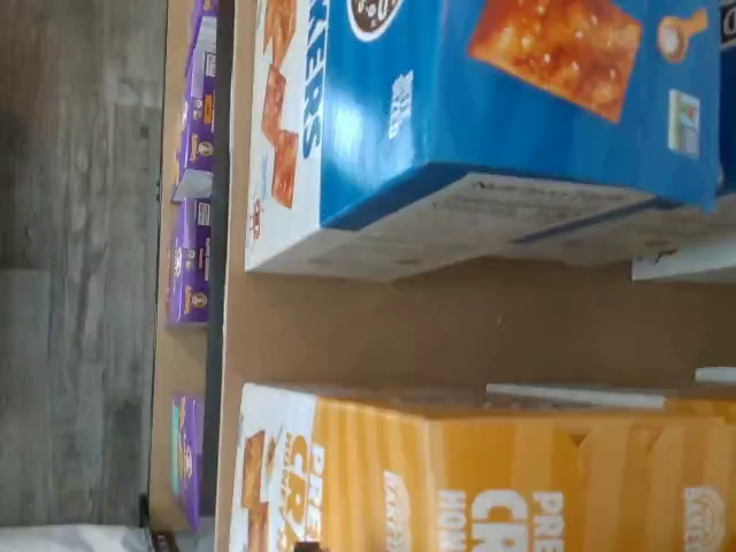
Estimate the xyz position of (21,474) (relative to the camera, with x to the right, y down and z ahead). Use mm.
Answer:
(-477, 249, 935)

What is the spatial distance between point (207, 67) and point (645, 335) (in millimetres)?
588

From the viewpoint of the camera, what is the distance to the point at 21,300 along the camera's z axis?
0.953m

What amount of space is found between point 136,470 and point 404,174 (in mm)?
951

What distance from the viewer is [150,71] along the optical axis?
104.3 cm

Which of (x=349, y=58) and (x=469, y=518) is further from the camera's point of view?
(x=349, y=58)

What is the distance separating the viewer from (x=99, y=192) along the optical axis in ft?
3.287

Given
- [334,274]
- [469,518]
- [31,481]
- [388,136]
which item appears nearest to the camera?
[469,518]

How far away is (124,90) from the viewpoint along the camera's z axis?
1027 mm

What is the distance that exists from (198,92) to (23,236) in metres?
0.364

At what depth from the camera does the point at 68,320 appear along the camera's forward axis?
0.973 metres

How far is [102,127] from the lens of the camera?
101.2cm

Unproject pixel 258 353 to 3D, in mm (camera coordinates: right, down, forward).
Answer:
(-57, 31, 331)

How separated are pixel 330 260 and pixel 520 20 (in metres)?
0.152

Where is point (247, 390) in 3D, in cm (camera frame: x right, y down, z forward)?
(-5.9, 4.6, 31.3)

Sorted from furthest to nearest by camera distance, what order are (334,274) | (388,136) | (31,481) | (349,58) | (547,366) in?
(31,481)
(547,366)
(334,274)
(349,58)
(388,136)

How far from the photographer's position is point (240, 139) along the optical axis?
0.338m

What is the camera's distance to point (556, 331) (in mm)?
393

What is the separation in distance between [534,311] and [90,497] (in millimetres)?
799

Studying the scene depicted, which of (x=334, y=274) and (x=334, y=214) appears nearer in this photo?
(x=334, y=214)

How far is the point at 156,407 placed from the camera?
94.4 cm

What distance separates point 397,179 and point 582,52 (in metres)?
0.045

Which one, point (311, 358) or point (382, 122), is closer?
point (382, 122)
